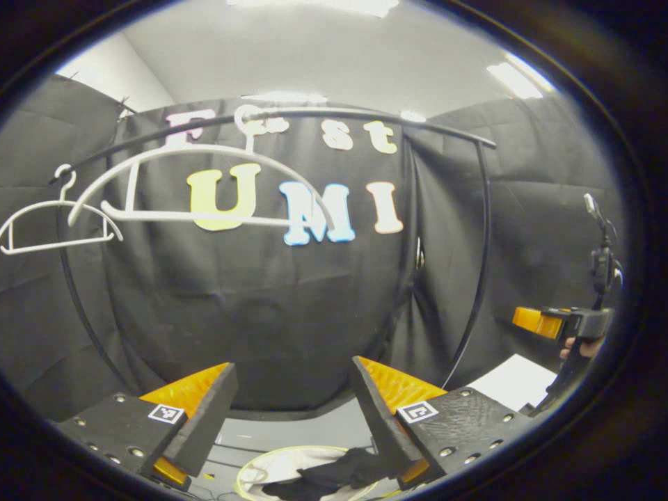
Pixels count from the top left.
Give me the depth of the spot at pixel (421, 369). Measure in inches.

39.5

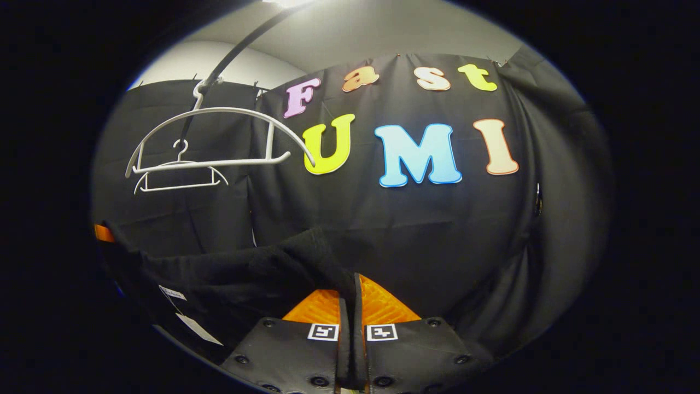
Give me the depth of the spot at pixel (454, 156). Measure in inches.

24.8

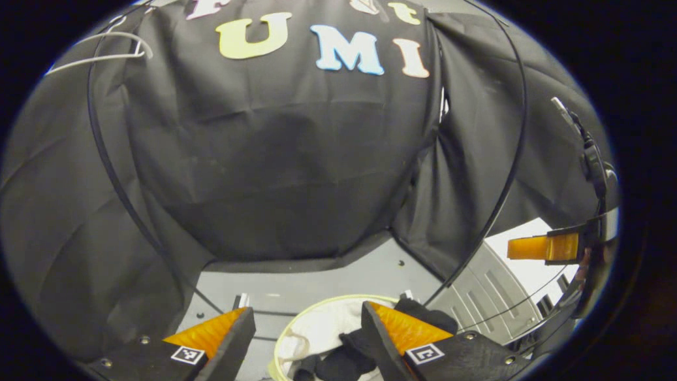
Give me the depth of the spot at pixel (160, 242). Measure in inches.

26.0

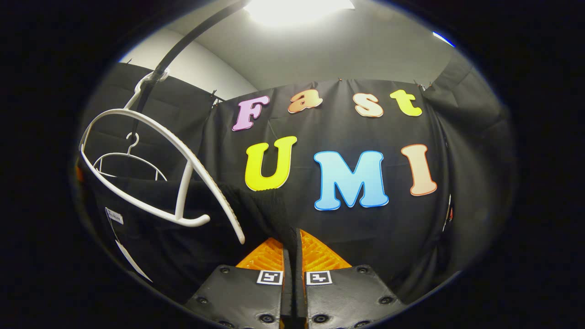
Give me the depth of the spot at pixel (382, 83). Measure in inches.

29.4

